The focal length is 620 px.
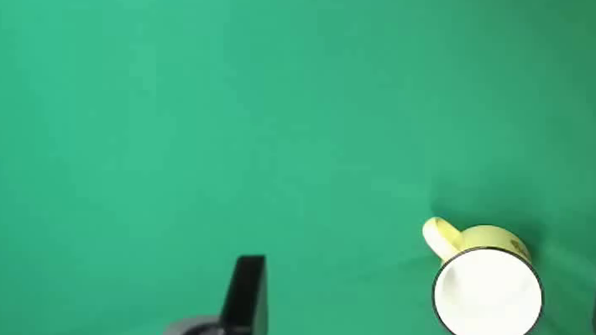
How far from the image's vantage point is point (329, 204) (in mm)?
635

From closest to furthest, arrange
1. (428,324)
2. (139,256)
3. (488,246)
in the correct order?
(488,246) < (428,324) < (139,256)

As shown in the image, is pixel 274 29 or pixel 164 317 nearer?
pixel 274 29

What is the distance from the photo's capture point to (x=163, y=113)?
0.666 meters

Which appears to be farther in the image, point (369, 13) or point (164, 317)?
point (164, 317)

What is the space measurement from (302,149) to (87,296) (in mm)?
336

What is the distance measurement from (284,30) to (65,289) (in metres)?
0.421

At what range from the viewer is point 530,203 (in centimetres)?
57.7

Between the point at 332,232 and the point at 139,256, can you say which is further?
the point at 139,256

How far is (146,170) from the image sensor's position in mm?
688

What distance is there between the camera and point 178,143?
0.669 meters

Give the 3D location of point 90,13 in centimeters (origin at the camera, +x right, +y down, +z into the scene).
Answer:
(-21.6, -16.0, 66.2)

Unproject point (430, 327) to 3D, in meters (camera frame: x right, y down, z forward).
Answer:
(0.139, 0.167, 0.632)

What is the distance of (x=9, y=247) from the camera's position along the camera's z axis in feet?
2.522

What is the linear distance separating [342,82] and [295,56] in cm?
5.2

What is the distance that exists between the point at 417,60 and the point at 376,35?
45 millimetres

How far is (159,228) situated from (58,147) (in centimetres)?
14.8

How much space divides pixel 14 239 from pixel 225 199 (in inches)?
11.41

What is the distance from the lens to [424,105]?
587mm

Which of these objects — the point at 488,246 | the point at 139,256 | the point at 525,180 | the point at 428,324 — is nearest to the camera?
the point at 488,246

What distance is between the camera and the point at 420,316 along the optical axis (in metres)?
0.633

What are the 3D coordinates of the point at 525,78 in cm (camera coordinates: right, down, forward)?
(20.5, -8.0, 55.4)

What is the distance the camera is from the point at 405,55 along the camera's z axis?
22.85 inches
